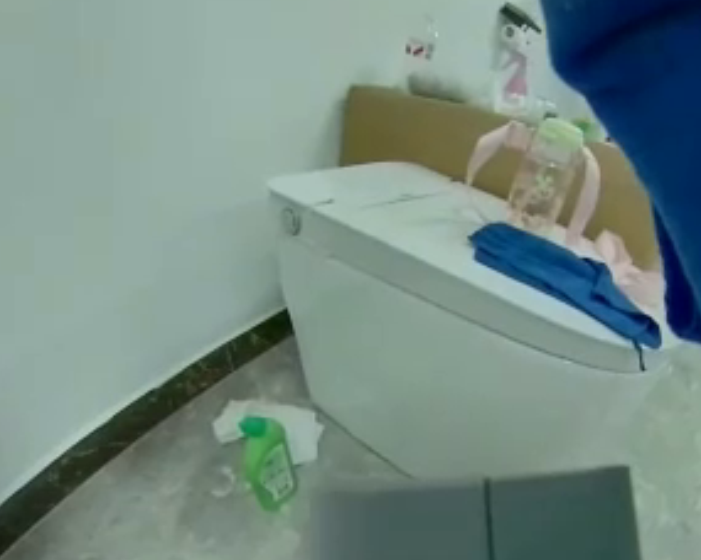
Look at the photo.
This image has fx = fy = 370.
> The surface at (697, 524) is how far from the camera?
0.483 m.
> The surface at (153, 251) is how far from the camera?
0.744 m.
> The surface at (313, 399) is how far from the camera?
0.850 m.
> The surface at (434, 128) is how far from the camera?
0.849 m.
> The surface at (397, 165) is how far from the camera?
0.862 m.
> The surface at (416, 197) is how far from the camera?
0.667 m.
